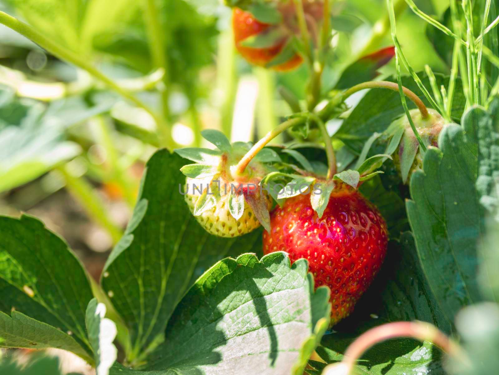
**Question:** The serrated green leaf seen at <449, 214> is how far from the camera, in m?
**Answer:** 0.157 m

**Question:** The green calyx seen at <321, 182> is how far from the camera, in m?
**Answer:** 0.176 m

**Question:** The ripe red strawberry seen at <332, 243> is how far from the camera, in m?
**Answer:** 0.174 m

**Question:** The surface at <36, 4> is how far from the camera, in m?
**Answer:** 0.270 m

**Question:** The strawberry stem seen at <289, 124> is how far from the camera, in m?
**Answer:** 0.181 m

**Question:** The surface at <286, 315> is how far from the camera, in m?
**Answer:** 0.159 m

